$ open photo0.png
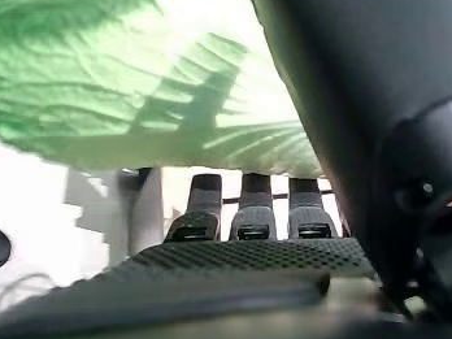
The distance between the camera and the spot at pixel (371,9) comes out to 6 cm.
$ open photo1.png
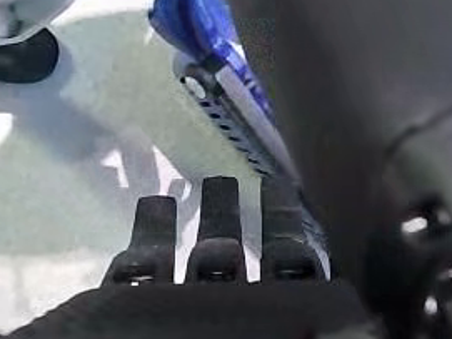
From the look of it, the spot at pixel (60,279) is 55 cm from the camera.
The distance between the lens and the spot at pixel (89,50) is 54 cm.
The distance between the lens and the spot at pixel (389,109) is 6 cm.
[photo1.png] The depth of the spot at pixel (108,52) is 54 cm.
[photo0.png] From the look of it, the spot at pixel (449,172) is 5 cm from the camera.
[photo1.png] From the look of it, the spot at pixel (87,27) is 53 cm from the camera.
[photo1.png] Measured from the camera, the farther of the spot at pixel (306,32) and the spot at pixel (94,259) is the spot at pixel (94,259).
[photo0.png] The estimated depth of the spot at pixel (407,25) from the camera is 6 cm.
